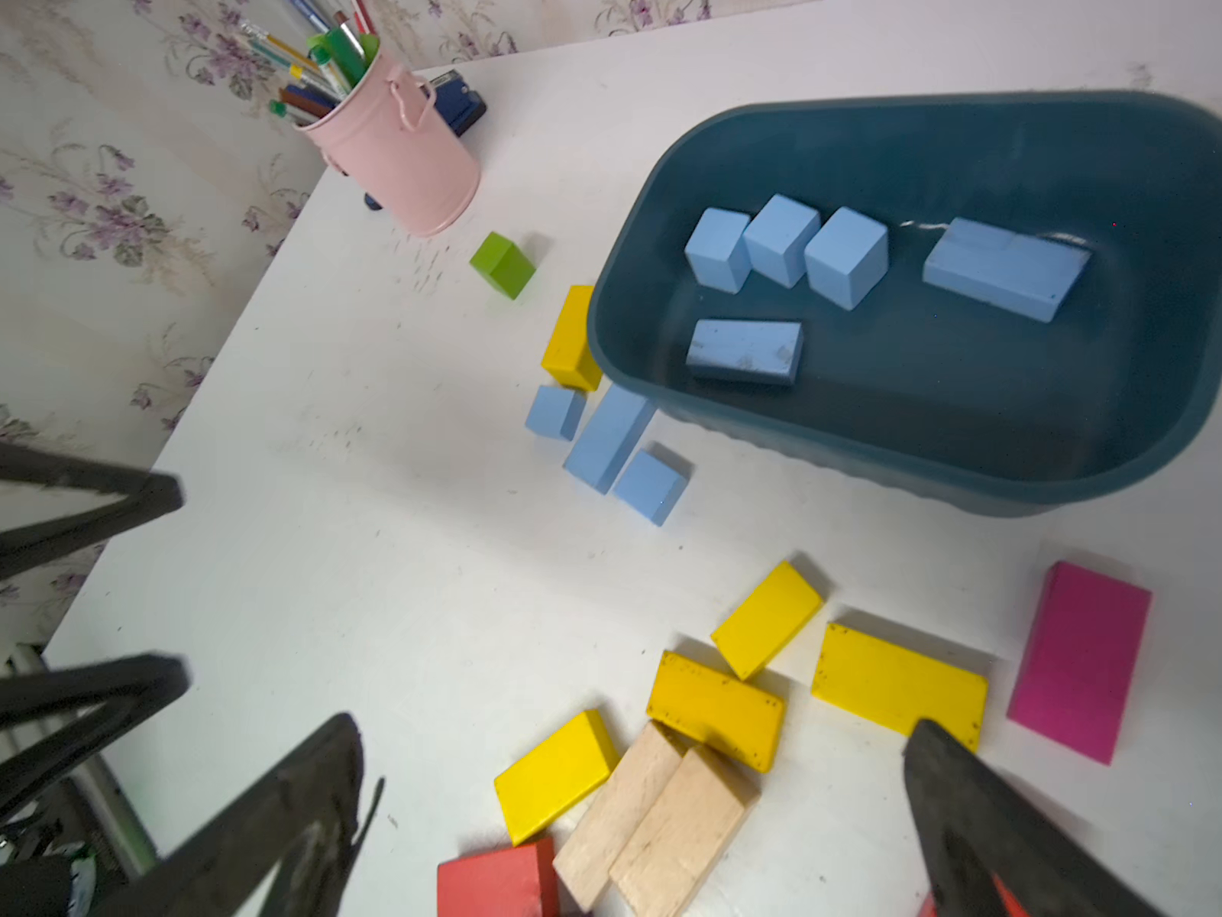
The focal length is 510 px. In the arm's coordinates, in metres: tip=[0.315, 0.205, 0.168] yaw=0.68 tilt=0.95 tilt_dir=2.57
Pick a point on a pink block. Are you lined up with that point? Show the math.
Pink block: pixel (1077, 670)
Spot straight below the gripper: (777, 726)
Gap right in the picture ≈ 0.110 m
Gap up in the picture ≈ 0.019 m
Picture right, in the arm's axes = (cos(yaw), sin(yaw)) = (cos(0.68), sin(0.68)) = (0.778, 0.629)
Picture up, in the arm's axes = (-sin(yaw), cos(yaw)) = (-0.629, 0.778)
Move = gap right × picture right + gap up × picture up = 0.110 × (0.778, 0.629) + 0.019 × (-0.629, 0.778) = (0.074, 0.084) m
Goal = tip + move = (0.315, 0.205) + (0.074, 0.084) = (0.389, 0.289) m
Distance to move = √(0.074² + 0.084²) = 0.112 m
Lined up (within 0.02 m)? 0.112 ≥ 0.02, so no
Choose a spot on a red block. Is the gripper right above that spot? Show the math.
Red block: pixel (502, 883)
Spot straight below the gripper: (777, 726)
Gap right in the picture ≈ -0.134 m
Gap up in the picture ≈ -0.065 m
Picture right, in the arm's axes = (cos(yaw), sin(yaw)) = (cos(0.68), sin(0.68)) = (0.778, 0.629)
Picture up, in the arm's axes = (-sin(yaw), cos(yaw)) = (-0.629, 0.778)
Move = gap right × picture right + gap up × picture up = -0.134 × (0.778, 0.629) + (-0.065) × (-0.629, 0.778) = (-0.063, -0.135) m
Goal = tip + move = (0.315, 0.205) + (-0.063, -0.135) = (0.252, 0.070) m
Distance to move = √((-0.063)² + (-0.135)²) = 0.149 m
Lined up (within 0.02 m)? 0.149 ≥ 0.02, so no
